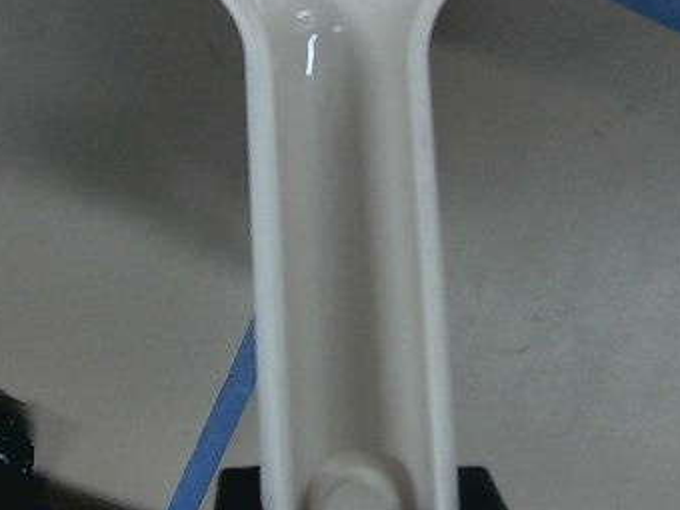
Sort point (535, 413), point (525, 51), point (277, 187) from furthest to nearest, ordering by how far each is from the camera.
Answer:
point (535, 413) > point (525, 51) > point (277, 187)

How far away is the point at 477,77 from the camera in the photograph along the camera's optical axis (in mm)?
296

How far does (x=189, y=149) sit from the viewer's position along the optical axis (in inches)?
11.64

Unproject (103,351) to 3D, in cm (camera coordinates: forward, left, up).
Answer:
(30.9, 8.0, -3.2)

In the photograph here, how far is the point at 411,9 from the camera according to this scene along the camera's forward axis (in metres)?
0.156

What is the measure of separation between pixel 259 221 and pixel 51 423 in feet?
0.631

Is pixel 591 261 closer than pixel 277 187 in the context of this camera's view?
No

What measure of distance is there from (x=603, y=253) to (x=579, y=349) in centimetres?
3.3

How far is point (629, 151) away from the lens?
0.998 ft

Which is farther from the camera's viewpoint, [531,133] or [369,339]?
[531,133]

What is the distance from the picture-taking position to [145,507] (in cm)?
32.2

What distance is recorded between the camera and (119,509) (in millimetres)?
322

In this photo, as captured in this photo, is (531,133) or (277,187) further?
(531,133)

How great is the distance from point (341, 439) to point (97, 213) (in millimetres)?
172

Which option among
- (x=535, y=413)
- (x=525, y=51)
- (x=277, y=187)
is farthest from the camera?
(x=535, y=413)

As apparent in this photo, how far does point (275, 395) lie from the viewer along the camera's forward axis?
0.485ft

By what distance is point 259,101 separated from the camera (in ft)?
0.507

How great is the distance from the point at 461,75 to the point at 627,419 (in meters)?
0.130

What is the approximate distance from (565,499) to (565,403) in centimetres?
3.5

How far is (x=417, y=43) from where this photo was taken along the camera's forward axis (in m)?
0.155

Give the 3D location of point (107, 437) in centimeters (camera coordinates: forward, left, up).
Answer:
(31.6, 7.9, -6.2)

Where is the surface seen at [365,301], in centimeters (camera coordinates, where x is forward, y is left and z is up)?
(15.6, -0.4, -0.8)
